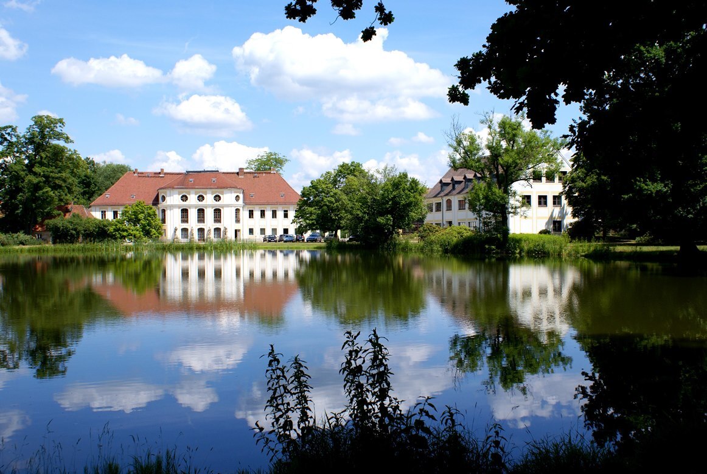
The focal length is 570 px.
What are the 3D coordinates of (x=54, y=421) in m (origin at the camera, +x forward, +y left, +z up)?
(7.16, 3.76, -2.32)

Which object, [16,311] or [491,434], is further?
[16,311]

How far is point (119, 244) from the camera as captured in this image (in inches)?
2156

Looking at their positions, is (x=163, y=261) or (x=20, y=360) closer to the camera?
(x=20, y=360)

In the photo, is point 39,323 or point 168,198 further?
point 168,198

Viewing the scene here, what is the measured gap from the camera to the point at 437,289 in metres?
21.0

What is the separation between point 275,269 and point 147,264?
976 centimetres

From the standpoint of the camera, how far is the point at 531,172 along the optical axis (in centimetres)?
4312

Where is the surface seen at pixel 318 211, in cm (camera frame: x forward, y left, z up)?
(6625, 407, 301)

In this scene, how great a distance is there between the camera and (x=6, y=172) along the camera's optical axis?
209 ft

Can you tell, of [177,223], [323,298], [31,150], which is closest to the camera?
[323,298]

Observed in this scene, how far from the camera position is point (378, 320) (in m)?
14.1

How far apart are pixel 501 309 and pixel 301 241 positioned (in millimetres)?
60304

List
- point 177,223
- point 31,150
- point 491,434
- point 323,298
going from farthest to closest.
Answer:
1. point 177,223
2. point 31,150
3. point 323,298
4. point 491,434

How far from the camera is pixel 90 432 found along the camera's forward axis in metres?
6.85

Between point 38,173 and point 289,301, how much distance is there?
186ft

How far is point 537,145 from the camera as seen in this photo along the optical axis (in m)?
42.1

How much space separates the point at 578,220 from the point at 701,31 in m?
49.4

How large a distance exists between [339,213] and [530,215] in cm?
2119

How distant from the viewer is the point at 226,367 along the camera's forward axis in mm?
9711

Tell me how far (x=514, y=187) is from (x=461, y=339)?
148 ft

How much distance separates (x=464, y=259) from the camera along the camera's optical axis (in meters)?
39.8

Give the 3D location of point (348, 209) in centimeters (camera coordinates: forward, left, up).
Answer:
(6147, 56, 292)
